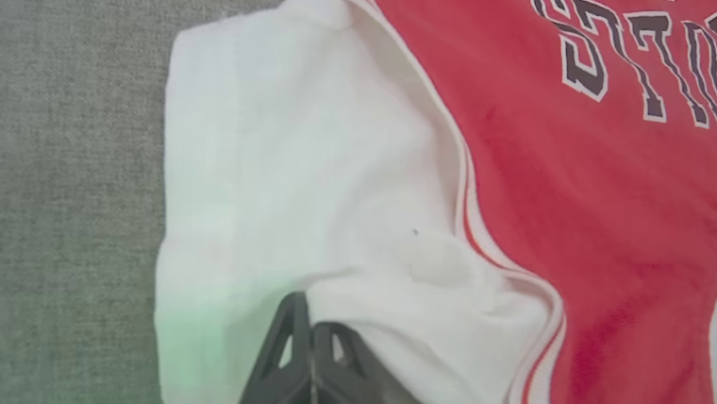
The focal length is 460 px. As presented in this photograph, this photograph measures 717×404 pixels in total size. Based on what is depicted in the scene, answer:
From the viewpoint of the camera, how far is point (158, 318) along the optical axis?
0.105m

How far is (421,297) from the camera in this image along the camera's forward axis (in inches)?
4.54

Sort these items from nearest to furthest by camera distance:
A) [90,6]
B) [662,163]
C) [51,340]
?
[51,340], [90,6], [662,163]

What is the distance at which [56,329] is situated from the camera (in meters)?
0.098

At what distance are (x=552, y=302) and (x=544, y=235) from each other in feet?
0.078

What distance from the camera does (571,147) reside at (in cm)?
15.7

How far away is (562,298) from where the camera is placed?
0.143 m

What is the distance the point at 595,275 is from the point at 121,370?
0.141 metres

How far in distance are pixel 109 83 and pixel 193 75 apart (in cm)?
2.3

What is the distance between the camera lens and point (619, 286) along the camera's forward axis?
0.154 m

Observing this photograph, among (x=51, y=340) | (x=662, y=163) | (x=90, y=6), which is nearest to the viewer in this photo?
(x=51, y=340)

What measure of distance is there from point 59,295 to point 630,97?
0.657 feet

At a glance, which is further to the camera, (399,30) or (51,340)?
(399,30)

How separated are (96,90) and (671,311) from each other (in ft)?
0.622

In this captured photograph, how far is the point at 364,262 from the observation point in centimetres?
11.4

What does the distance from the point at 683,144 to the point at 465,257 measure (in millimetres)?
122

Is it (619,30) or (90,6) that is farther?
(619,30)

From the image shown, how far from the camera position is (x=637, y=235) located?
162 mm

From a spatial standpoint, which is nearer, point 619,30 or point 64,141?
point 64,141

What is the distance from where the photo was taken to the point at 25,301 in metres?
0.097

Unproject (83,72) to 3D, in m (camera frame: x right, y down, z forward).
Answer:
(-0.074, -0.035, 0.119)

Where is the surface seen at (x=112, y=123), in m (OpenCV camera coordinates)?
(-0.065, -0.021, 0.117)

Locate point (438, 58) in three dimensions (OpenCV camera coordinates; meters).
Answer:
(0.024, -0.043, 0.144)
